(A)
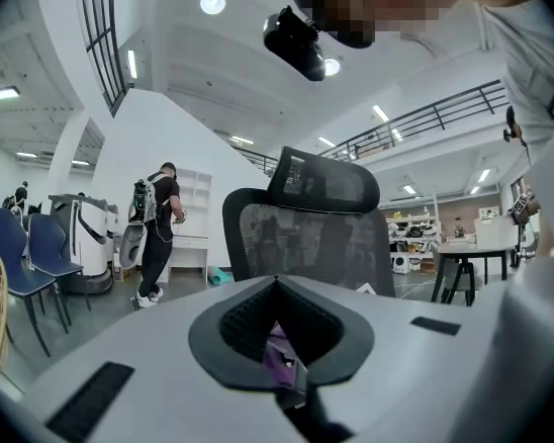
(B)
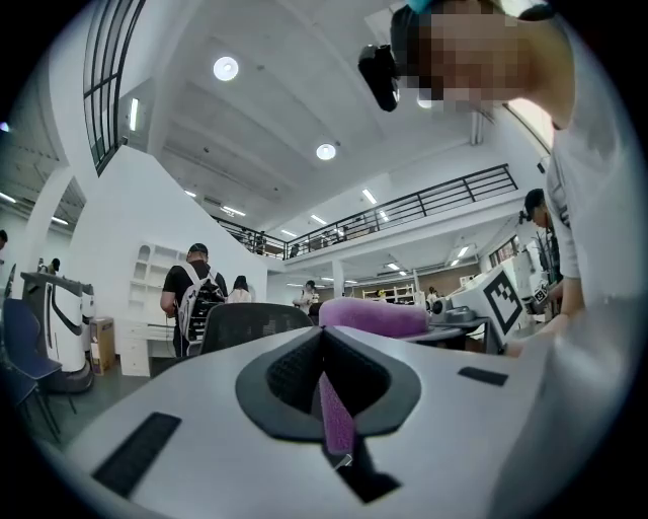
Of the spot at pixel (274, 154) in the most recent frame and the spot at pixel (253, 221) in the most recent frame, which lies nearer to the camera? spot at pixel (274, 154) in the most recent frame
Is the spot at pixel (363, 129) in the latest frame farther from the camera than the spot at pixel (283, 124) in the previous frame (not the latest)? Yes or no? no
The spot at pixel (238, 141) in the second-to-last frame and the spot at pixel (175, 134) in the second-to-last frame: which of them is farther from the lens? spot at pixel (238, 141) in the second-to-last frame
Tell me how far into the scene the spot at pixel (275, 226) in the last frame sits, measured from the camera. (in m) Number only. 7.28
